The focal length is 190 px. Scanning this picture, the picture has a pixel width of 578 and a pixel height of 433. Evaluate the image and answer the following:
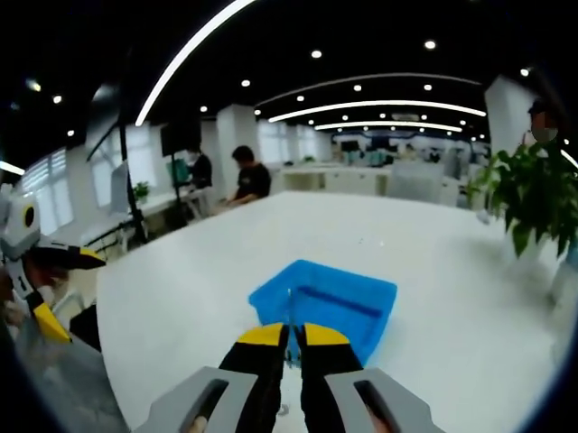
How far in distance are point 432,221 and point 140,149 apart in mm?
4692

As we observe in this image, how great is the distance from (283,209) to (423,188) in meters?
1.006

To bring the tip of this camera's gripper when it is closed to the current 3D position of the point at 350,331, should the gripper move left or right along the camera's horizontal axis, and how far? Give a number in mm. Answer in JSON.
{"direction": "right", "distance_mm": 77}

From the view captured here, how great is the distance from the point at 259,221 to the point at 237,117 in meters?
3.279

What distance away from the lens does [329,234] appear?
0.546 meters

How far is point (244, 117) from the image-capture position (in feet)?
10.477

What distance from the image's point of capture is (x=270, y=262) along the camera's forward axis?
42.5 cm

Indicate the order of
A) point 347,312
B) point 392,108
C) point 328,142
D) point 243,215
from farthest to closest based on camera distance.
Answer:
point 328,142
point 392,108
point 243,215
point 347,312

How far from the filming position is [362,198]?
0.906 metres

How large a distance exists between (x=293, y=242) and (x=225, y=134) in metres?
3.604

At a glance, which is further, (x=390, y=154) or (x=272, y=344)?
(x=390, y=154)

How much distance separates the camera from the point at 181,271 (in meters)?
0.412

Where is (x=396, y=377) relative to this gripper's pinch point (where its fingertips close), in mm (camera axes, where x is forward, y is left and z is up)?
(18, -116, -108)

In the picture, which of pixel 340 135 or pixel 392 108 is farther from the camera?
pixel 340 135

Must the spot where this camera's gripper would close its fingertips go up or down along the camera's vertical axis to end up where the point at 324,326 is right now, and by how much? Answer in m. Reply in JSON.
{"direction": "down", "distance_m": 0.076}

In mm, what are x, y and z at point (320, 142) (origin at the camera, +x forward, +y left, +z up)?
(5089, -821, 2486)

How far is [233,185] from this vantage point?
3.711 metres

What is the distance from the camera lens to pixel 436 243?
41.3cm

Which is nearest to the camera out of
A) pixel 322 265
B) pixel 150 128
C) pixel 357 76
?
pixel 322 265

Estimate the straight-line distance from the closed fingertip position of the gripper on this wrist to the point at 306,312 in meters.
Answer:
0.161

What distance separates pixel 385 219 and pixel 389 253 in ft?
0.815

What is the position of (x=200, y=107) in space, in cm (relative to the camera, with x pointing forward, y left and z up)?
(325.4, 200.4, 268.2)

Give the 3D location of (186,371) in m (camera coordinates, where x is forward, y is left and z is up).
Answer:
(0.168, 0.136, -0.185)

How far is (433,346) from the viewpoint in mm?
164

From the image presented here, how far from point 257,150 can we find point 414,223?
3.706m

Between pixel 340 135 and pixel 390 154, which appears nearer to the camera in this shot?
pixel 390 154

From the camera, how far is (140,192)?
219.0 centimetres
